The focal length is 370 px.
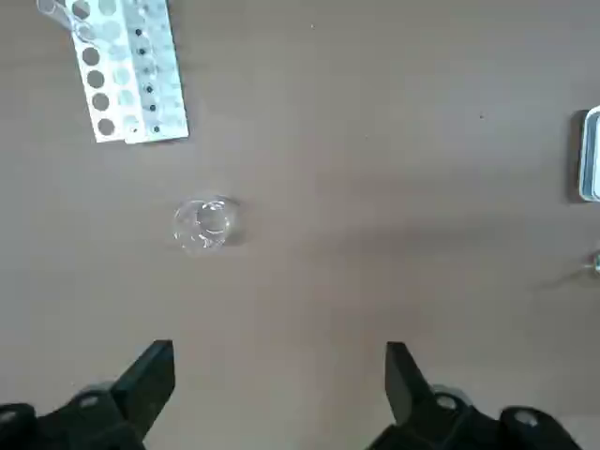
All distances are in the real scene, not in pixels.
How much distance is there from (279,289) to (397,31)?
0.46m

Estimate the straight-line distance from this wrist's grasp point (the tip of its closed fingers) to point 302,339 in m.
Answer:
0.52

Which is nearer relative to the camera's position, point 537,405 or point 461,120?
point 461,120

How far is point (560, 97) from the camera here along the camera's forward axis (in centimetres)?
57.7

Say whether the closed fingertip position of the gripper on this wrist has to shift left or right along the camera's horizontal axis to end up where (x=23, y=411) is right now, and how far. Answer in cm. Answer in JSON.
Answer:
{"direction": "left", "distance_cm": 6.4}

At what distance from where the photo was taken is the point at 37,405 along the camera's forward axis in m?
0.68

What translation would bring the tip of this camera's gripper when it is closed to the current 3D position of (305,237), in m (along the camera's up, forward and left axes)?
(0.038, 0.463, -0.014)

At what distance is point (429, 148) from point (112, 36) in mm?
486

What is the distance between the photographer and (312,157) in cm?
59.4

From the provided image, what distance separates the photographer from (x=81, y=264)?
0.63 metres

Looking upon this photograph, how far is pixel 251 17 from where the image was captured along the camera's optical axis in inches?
21.78

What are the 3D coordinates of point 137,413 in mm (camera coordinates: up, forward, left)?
(-58, 113, 51)

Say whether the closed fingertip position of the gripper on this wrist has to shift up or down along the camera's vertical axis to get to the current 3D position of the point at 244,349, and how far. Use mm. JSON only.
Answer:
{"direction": "down", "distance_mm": 165}

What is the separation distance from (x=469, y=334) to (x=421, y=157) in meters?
0.33

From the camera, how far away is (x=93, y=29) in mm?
461

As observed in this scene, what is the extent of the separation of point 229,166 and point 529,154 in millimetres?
494

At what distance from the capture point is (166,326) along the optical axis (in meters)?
0.65

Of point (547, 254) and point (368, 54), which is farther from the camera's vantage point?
point (547, 254)

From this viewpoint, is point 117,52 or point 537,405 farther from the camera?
point 537,405

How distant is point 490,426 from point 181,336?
634 millimetres

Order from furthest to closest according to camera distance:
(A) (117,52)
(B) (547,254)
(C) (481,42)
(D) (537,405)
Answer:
(D) (537,405), (B) (547,254), (C) (481,42), (A) (117,52)

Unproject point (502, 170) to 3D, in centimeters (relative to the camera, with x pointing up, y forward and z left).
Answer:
(10.0, 59.9, -33.2)

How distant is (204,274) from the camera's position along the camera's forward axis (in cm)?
63.1

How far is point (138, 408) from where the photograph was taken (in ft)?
0.37

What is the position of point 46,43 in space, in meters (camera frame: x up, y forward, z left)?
(0.289, 0.558, 0.395)

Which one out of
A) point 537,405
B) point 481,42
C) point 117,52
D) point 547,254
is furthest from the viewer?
point 537,405

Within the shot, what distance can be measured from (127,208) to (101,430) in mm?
587
